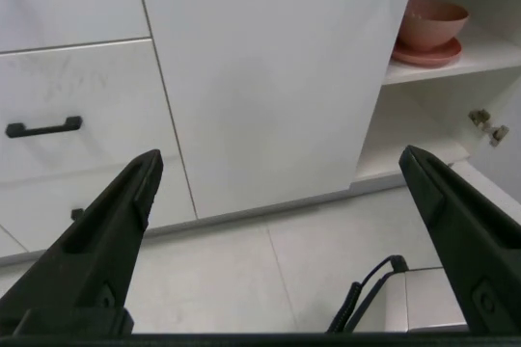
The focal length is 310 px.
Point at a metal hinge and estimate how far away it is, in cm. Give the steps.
Position in the image: (479, 116)
Edges: (474, 111), (502, 138)
Size in the image = √((502 − 474)² + (138 − 111)²) = 39 px
True size ≈ 9.6 cm
Depth = focal length × true size / size in the image = 310 × 9.6 / 39 = 76.3 cm
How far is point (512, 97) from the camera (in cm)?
71.1
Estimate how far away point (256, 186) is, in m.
0.672
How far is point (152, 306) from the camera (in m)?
0.683
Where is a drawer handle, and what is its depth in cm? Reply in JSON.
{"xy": [16, 130], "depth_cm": 44.2}
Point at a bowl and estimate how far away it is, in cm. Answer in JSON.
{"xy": [424, 32], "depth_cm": 60.7}
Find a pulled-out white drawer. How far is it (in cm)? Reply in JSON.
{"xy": [94, 82], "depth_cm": 43.3}
